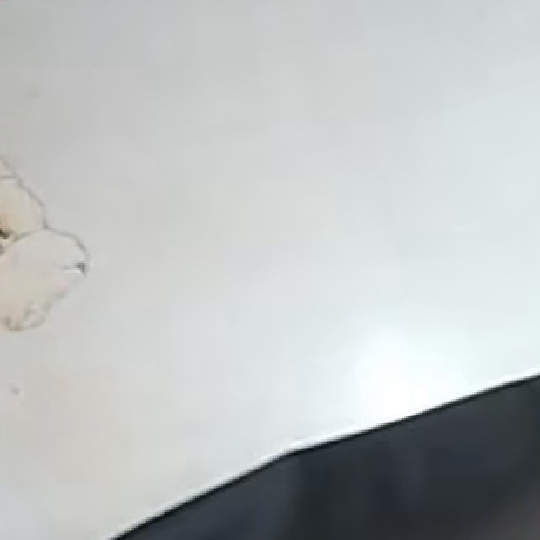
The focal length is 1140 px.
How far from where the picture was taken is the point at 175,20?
49.9 cm

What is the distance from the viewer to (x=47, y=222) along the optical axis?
434 millimetres

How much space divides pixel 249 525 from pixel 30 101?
220 mm

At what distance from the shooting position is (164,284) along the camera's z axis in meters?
0.415

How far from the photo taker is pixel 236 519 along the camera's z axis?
0.334 m

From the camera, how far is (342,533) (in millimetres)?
326

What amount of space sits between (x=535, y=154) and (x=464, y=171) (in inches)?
1.16

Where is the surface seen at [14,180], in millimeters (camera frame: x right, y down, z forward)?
(-101, -35, 446)

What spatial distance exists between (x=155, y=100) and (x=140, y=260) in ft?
0.271

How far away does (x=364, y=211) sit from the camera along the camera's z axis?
432mm

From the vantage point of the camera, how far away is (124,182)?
0.443 m

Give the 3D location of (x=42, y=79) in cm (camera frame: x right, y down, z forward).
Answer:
(-9.8, -8.2, 48.1)

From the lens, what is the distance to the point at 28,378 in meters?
0.393

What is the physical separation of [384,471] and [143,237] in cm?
13.7

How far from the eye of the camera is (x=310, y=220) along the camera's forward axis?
0.430m

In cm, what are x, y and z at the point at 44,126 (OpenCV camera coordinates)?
(-9.3, -5.9, 46.1)

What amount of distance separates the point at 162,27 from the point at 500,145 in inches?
6.18
